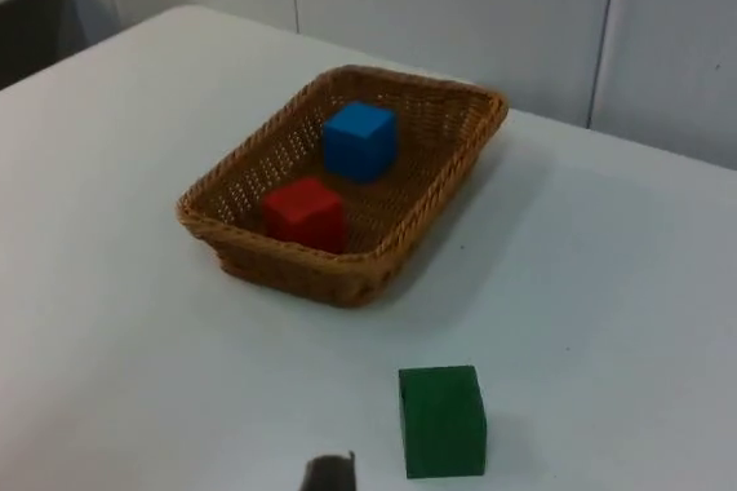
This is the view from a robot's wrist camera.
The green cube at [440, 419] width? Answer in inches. Best guess: 2.0 inches.
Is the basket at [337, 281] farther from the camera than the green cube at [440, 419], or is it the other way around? The basket sits farther back.
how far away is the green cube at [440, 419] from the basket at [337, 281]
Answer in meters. About 0.160 meters apart.
